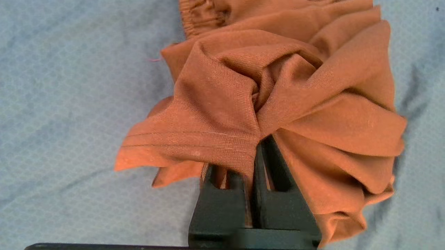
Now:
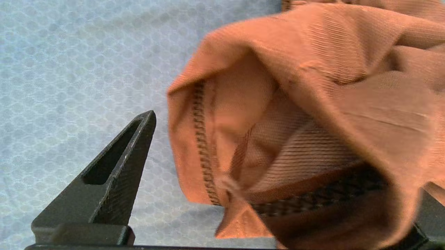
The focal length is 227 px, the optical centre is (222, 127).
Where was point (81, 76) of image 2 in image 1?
[40, 79]
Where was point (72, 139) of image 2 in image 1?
[44, 126]
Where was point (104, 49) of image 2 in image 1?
[52, 56]
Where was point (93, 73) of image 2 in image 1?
[49, 76]
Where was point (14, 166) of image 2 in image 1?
[6, 150]
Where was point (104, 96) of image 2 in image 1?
[61, 92]
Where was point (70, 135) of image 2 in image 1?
[42, 123]
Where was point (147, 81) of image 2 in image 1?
[91, 76]
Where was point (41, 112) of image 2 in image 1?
[17, 109]
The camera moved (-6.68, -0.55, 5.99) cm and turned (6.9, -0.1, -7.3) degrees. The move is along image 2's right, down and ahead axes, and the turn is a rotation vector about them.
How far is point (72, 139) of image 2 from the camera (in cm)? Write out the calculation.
Same point in image 1: (44, 126)
Lens distortion: small
With the camera's turn undone = (44, 126) rotated by (-6.9, 0.1, 7.3) degrees = (44, 131)
Shift in x = 44 - 72 = -28 px
Pixels from centre = 44 - 222 = -178 px
Depth = (focal length · move right - pixels from centre · move ahead) / shift = (227 · (-6.68) - (-178) · 5.99) / (-28) = (-1516.36 - (-1066.22)) / (-28) = -450.14 / (-28) = 16.1 cm
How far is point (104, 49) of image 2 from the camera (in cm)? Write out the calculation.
Same point in image 1: (52, 56)
Lens distortion: small
With the camera's turn undone = (52, 56) rotated by (-6.9, 0.1, 7.3) degrees = (67, 65)
Shift in x = 67 - 104 = -37 px
Pixels from centre = 67 - 222 = -155 px
Depth = (focal length · move right - pixels from centre · move ahead) / shift = (227 · (-6.68) - (-155) · 5.99) / (-37) = (-1516.36 - (-928.45)) / (-37) = -587.91 / (-37) = 15.9 cm
